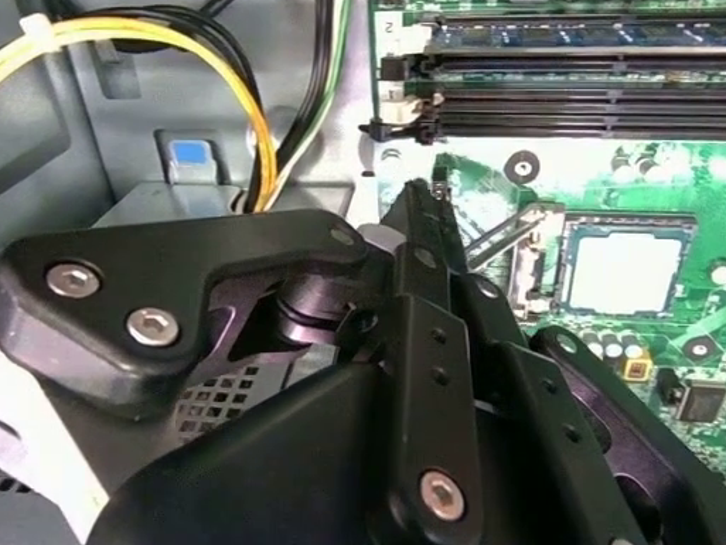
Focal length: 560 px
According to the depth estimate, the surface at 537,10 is 156 mm from the camera.
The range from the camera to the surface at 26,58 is 117 mm.
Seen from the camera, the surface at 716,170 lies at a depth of 175 mm.
